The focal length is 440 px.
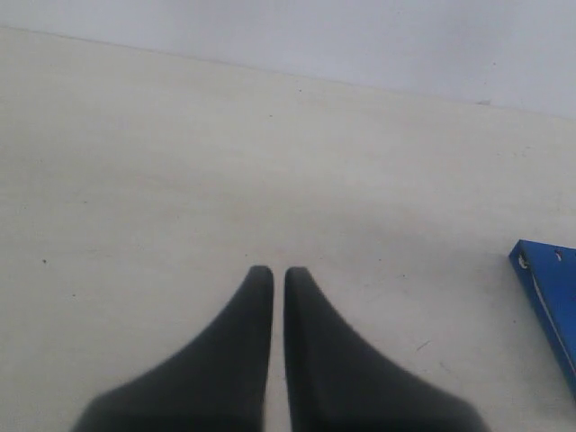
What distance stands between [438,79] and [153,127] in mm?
421

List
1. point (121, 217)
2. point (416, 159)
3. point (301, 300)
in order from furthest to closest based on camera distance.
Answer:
point (416, 159) → point (121, 217) → point (301, 300)

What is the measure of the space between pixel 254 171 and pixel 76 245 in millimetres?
181

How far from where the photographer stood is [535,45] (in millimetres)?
620

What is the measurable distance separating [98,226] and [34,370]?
12.4cm

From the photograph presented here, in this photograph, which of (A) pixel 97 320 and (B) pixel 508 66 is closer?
(A) pixel 97 320

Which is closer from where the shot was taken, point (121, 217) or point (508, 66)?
point (121, 217)

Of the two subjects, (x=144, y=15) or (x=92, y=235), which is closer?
(x=92, y=235)

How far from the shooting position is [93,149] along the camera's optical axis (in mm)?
433

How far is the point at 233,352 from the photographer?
0.073 meters

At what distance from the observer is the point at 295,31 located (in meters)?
0.617

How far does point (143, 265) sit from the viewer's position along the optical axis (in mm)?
333

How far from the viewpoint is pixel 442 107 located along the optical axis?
0.665 meters

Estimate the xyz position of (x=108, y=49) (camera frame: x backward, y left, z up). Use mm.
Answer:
(-617, 245, 203)

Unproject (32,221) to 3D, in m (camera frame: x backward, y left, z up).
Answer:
(-0.348, 0.197, -0.020)

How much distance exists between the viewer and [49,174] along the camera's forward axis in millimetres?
395

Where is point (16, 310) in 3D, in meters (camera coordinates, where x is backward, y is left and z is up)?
(-0.287, 0.173, -0.073)

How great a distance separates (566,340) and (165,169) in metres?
0.360

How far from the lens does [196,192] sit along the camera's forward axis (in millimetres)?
410

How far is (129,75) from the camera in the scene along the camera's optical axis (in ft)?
1.864

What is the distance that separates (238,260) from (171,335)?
81 millimetres

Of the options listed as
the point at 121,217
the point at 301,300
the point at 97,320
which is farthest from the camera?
the point at 121,217

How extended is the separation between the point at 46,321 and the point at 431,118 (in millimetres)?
530
